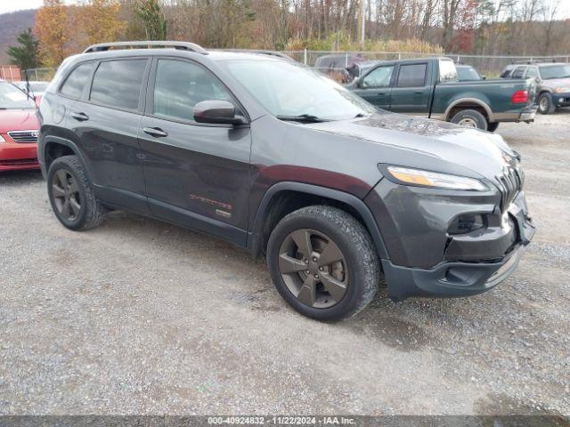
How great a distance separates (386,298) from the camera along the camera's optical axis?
11.2 ft

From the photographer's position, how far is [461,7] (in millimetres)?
40906

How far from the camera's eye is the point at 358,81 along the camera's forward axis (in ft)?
34.9

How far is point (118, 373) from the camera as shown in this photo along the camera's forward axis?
2568mm

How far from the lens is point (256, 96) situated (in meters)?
3.27

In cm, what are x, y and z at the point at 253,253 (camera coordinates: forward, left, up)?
(330, 23, -29)

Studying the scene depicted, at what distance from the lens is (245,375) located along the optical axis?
255cm

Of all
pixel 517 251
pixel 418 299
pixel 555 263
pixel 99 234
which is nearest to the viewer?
pixel 517 251

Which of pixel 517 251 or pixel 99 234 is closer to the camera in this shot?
pixel 517 251

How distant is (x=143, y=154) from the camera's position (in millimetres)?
3768

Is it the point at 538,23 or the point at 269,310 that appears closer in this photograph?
the point at 269,310

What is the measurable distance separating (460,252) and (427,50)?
88.5 ft

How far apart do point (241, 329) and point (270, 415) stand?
78 centimetres

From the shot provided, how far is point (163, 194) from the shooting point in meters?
3.74

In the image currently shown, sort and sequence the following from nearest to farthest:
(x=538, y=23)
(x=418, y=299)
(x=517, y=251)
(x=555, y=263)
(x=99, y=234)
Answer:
(x=517, y=251) → (x=418, y=299) → (x=555, y=263) → (x=99, y=234) → (x=538, y=23)

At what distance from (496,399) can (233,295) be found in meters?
1.87

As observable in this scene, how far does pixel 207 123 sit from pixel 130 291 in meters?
1.43

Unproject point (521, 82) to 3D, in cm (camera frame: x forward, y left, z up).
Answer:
(898, -468, 260)

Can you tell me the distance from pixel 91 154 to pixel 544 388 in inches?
157

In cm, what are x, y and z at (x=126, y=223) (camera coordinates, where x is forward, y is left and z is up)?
(504, 175, -11)

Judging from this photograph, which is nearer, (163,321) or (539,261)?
(163,321)

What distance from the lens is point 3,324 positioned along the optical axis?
119 inches

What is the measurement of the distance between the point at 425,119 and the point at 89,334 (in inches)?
117
